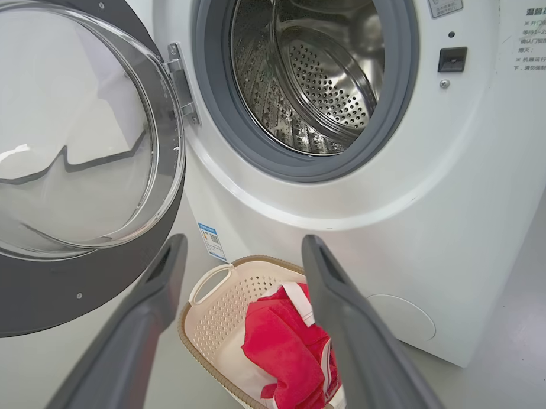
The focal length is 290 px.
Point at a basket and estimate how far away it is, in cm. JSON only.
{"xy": [213, 316], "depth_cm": 53.6}
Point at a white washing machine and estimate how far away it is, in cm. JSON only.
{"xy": [352, 108], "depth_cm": 68.2}
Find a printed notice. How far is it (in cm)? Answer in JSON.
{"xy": [210, 236], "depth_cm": 73.1}
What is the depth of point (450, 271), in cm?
34.8
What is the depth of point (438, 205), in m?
0.318
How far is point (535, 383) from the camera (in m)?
0.388
